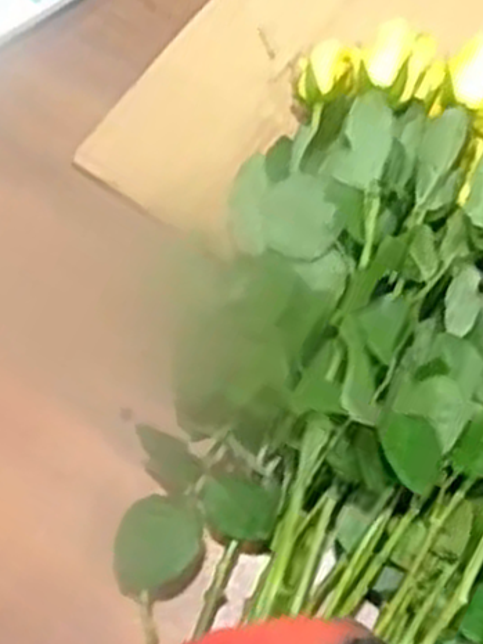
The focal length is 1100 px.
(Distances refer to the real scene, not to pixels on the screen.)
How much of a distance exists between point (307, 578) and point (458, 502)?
8.7 cm

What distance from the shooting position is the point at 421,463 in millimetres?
546

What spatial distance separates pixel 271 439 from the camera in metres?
0.575

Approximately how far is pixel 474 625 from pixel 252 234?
24.2cm

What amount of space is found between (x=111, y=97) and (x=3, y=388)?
7.74 inches

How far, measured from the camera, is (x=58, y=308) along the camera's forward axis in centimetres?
65.4

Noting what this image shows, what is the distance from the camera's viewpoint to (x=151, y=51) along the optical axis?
711mm

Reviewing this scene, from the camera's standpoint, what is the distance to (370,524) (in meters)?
0.567

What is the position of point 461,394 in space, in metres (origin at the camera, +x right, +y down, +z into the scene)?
(0.110, 0.036, 0.550)

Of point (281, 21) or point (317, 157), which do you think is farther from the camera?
point (281, 21)

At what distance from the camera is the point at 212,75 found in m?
0.701

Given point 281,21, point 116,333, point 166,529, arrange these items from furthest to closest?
point 281,21 > point 116,333 > point 166,529

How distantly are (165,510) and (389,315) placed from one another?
15.4 cm

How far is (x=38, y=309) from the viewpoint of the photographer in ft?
2.152

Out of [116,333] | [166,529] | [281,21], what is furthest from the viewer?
[281,21]

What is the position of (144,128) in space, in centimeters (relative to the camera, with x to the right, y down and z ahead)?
(-6.0, -12.0, 68.9)

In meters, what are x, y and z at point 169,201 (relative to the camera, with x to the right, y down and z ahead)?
(-0.044, -0.073, 0.678)

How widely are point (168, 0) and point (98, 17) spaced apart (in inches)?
1.84

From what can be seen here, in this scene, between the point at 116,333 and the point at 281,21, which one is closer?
the point at 116,333

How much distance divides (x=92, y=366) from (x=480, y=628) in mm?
260

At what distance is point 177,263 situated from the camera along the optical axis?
2.138 ft

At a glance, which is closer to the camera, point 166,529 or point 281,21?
point 166,529

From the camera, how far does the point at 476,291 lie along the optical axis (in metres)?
0.576
